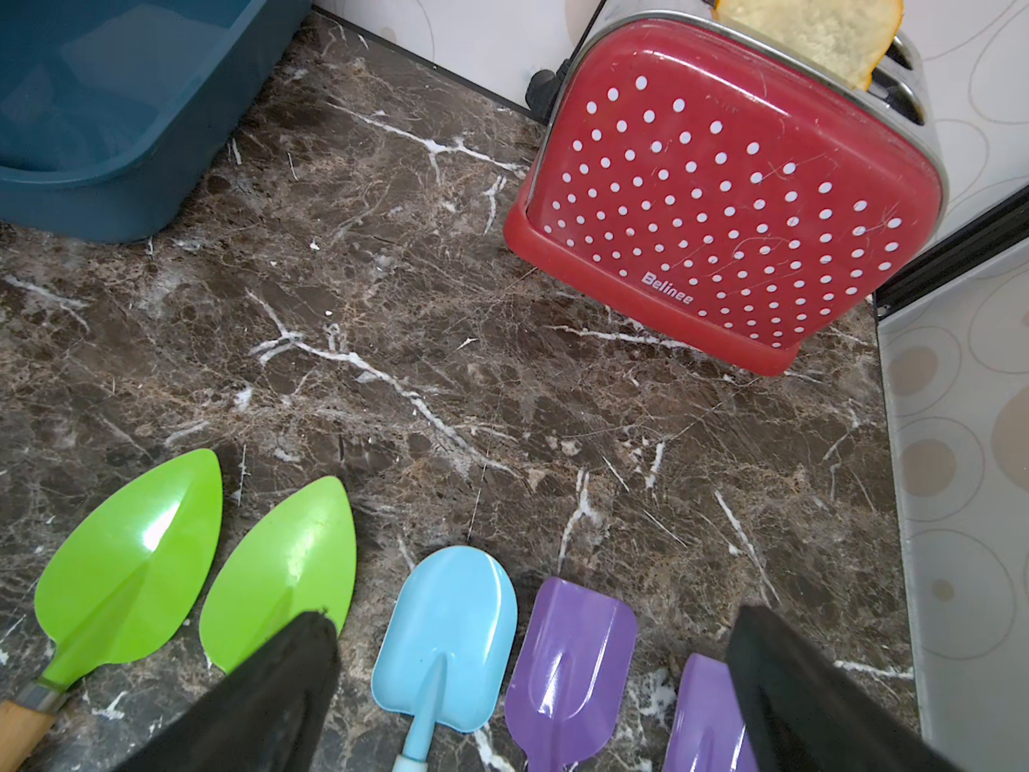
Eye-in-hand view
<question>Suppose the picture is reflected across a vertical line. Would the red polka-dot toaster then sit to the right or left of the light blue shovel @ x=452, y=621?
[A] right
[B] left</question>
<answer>B</answer>
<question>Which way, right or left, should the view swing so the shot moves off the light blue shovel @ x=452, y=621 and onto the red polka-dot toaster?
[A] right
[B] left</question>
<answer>A</answer>
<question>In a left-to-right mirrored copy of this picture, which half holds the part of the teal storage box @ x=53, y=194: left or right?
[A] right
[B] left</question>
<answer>A</answer>
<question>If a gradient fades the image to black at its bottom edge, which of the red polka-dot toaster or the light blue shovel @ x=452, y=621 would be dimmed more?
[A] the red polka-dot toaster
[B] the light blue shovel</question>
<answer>B</answer>
